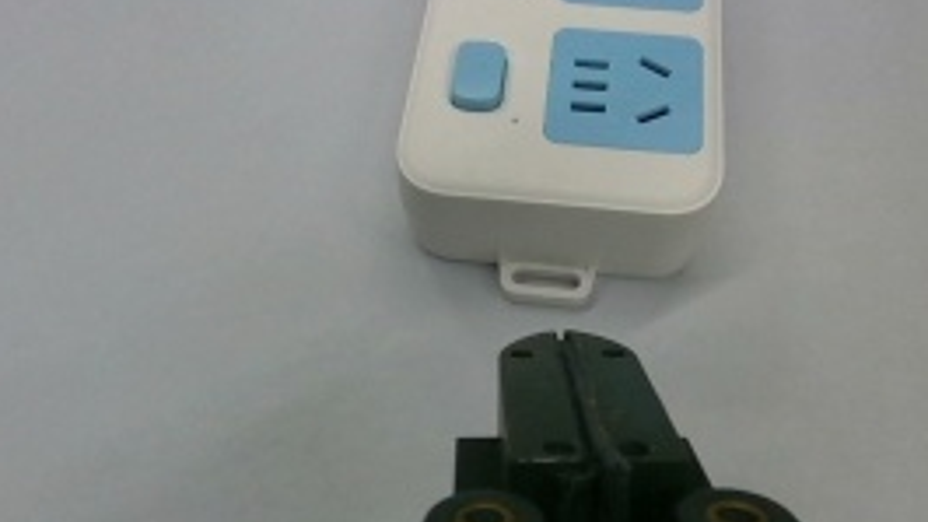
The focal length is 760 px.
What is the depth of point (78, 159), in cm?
20.1
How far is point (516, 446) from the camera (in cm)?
8.5
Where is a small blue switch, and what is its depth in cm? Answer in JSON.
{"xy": [478, 85], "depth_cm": 17.0}
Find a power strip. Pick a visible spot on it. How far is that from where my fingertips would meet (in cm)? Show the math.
Where the fingertips would meet: at (565, 394), depth ≈ 11.4 cm
Power strip: at (558, 141), depth ≈ 16.5 cm
Ahead = object depth - fingertip depth = 16.5 - 11.4 = 5.1 cm
Right of the fingertips ≈ 0.3 cm
Down from the fingertips ≈ -5.1 cm
Total distance = √(ahead² + right² + down²) = √(5.1² + 0.3² + (-5.1)²) = 7.2 cm
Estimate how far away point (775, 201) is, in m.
0.195
